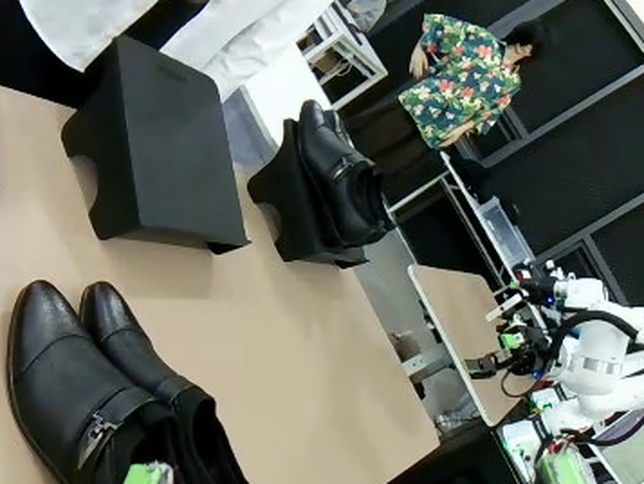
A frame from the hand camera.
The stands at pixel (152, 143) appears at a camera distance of 0.74 meters.
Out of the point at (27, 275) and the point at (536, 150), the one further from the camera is the point at (536, 150).
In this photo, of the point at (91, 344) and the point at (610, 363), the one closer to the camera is the point at (91, 344).
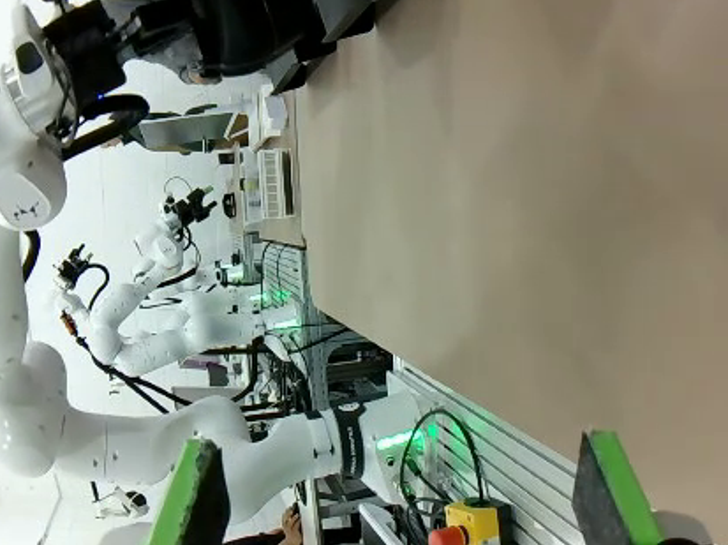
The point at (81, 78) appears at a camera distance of 0.55 meters.
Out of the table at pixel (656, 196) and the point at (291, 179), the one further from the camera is the point at (291, 179).
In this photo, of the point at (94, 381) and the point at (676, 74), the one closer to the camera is the point at (676, 74).
